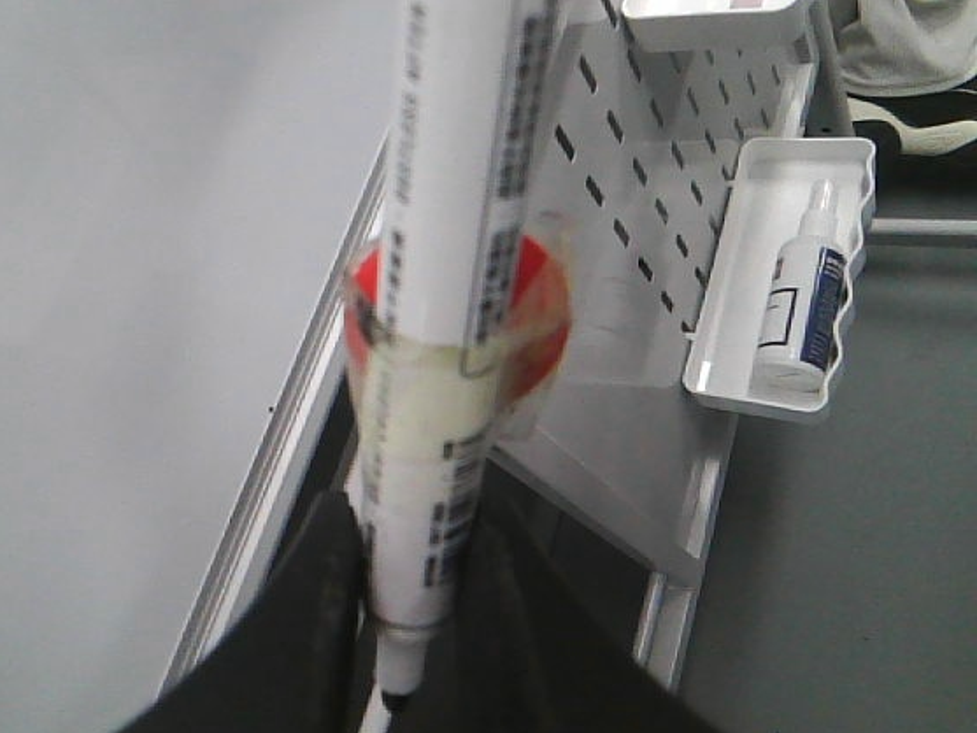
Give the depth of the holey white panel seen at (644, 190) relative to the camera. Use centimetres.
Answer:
About 48.9cm.
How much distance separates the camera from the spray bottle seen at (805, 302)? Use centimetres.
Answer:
About 53.1cm.
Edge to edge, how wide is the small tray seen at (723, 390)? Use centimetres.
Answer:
About 8.8cm.
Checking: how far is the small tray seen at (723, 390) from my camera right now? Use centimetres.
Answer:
About 55.2cm.
